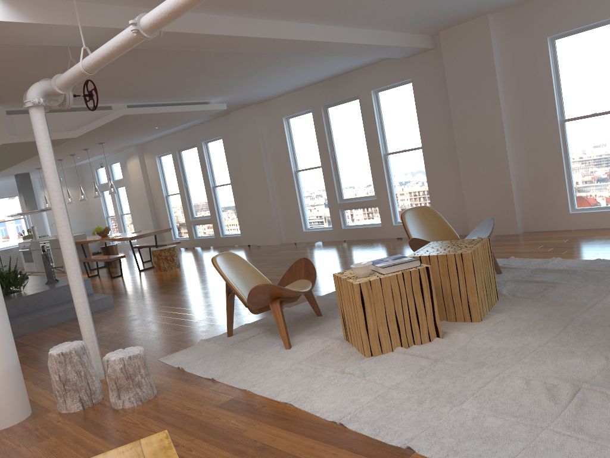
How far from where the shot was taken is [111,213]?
617 inches

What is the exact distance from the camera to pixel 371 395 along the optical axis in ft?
9.65

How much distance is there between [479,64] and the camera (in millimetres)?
6785

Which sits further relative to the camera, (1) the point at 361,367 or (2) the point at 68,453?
(1) the point at 361,367

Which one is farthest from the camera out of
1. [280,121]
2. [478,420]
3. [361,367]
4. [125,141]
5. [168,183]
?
[168,183]

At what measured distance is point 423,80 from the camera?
24.7ft

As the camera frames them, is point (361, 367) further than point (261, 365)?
No

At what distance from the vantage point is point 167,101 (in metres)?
7.97

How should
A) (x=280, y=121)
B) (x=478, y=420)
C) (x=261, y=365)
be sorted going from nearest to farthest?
(x=478, y=420)
(x=261, y=365)
(x=280, y=121)

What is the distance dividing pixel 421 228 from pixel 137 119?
16.1 ft

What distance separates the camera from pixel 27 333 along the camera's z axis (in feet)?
20.7

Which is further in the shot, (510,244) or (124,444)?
(510,244)

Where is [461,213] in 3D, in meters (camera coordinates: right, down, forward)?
(2.23, -0.22, 7.53)

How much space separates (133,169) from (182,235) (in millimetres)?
2294

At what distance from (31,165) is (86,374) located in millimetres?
9655

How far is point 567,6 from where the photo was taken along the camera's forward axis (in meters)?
6.06

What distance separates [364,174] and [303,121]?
5.38ft

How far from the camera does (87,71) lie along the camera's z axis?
11.7 ft

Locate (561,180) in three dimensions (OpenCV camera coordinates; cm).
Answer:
(315, -59, 649)

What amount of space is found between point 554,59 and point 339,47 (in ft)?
8.58

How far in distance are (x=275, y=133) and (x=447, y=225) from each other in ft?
17.3

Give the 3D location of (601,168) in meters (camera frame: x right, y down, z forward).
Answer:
(3.50, -0.71, 6.22)

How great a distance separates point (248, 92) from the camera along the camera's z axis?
28.0ft
